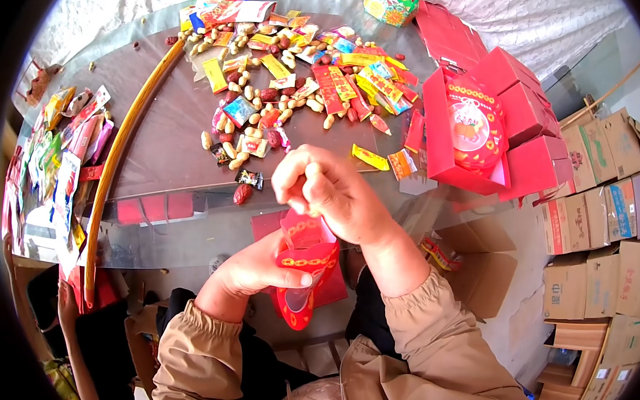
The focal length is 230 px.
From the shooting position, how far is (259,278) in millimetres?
235

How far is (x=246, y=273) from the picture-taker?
24.1 centimetres

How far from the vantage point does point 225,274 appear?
0.824 feet

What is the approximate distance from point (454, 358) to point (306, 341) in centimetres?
70.0

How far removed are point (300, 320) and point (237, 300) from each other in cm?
10.0

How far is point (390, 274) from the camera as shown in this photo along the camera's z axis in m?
0.247

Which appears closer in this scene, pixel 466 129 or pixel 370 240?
pixel 370 240

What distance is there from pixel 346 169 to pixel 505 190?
46.0cm

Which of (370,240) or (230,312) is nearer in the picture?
(370,240)

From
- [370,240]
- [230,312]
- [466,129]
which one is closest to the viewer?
[370,240]

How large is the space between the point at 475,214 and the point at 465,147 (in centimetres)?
35.9

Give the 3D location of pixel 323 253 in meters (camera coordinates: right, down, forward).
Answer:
(0.004, 0.058, 0.240)

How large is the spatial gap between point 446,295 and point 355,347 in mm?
206

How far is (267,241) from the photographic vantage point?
268mm

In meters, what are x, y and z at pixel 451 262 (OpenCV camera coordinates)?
(0.615, 0.300, 0.907)

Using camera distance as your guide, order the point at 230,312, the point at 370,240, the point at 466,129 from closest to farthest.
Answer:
the point at 370,240 < the point at 230,312 < the point at 466,129

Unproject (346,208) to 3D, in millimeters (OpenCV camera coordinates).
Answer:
(23, 7, 192)

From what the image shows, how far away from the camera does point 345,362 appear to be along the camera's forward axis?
0.318 meters

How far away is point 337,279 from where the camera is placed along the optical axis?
1.842ft

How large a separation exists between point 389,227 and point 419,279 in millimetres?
87

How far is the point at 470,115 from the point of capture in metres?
0.384

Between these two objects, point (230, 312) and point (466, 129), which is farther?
point (466, 129)

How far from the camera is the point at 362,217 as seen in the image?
7.85 inches
